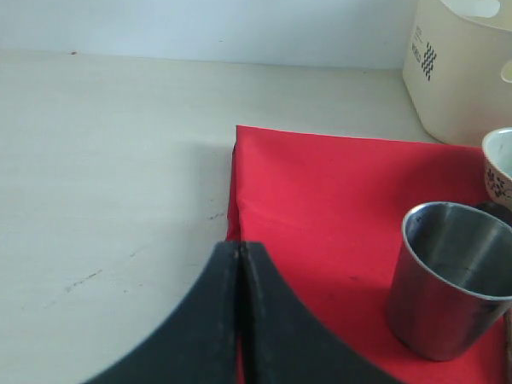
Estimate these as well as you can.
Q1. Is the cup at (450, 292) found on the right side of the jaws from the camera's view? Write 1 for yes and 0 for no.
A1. 1

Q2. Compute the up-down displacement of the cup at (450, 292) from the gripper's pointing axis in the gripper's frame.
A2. 7.7 cm down.

